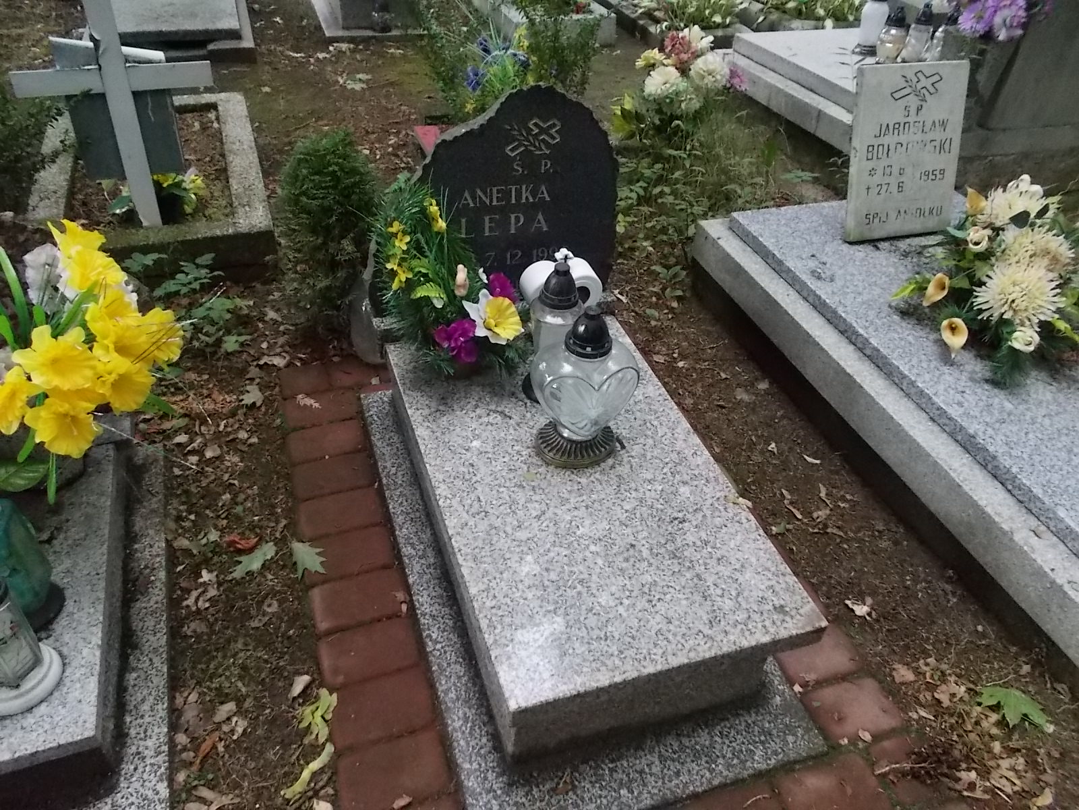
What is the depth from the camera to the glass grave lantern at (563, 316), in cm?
176.1
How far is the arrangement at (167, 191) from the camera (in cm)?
244.9
